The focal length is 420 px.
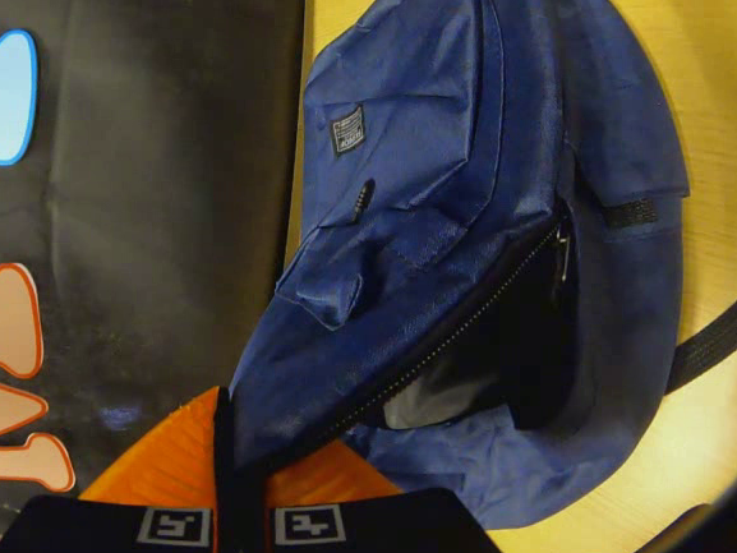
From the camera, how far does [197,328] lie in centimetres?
49.0

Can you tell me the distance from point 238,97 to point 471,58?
0.346m

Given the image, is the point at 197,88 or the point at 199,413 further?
the point at 197,88

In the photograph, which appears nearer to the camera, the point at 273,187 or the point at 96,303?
the point at 96,303

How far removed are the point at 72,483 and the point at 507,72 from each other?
2.395 ft

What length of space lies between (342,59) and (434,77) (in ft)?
0.461

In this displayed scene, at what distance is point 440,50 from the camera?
22.3 cm

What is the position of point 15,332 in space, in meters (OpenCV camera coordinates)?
(-0.386, 0.092, 0.334)

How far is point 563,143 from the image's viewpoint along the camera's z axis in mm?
162

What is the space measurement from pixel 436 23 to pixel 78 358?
53.6cm

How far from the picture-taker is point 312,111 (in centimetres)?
37.1

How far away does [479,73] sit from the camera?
19.4 cm

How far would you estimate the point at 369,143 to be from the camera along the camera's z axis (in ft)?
0.979

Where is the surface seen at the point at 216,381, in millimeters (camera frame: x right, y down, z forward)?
(-203, 174, 533)

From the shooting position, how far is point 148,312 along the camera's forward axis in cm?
44.2

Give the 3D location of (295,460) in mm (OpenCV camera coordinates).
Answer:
(-14, 53, 94)

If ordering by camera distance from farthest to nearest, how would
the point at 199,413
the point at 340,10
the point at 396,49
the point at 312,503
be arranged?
the point at 340,10 → the point at 396,49 → the point at 199,413 → the point at 312,503

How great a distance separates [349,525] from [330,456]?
0.031 metres

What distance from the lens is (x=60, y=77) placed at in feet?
0.987

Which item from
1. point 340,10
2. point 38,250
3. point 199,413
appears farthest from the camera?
point 340,10

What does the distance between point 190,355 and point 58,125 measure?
37.1 centimetres

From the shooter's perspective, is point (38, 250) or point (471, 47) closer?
point (471, 47)

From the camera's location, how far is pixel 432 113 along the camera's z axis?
234 mm
